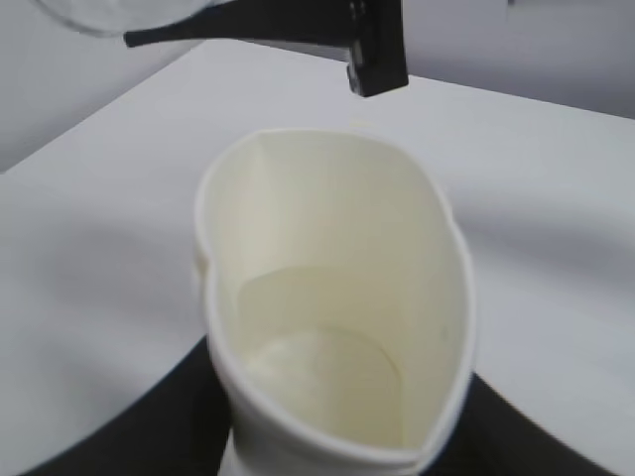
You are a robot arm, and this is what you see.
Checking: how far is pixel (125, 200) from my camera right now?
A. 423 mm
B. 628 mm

A.

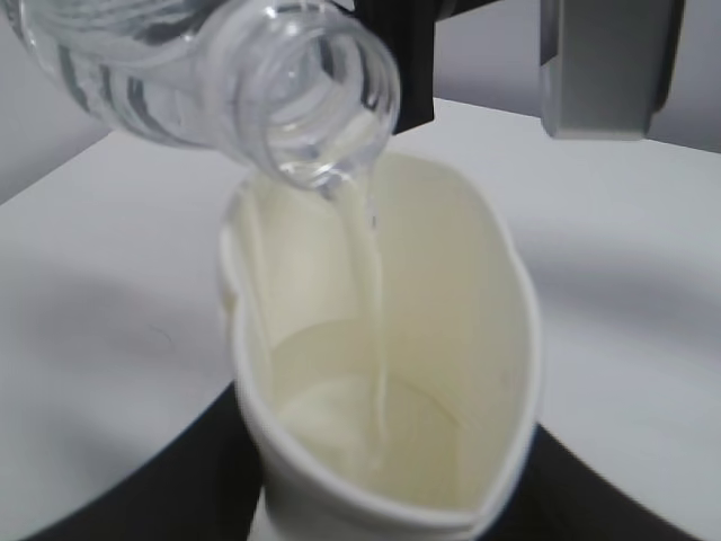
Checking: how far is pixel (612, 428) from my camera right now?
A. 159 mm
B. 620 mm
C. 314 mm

C.

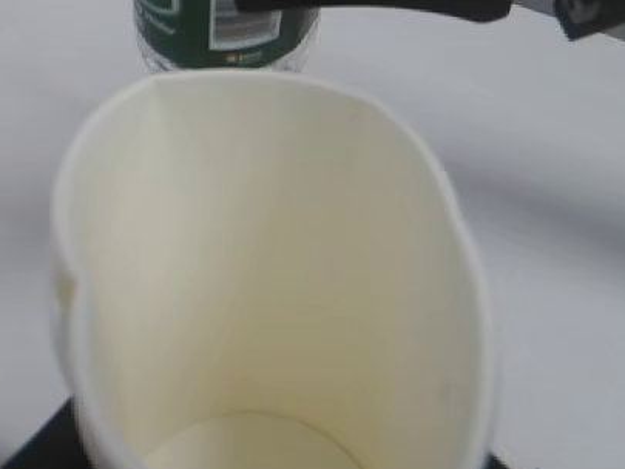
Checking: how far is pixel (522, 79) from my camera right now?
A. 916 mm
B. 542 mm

B.

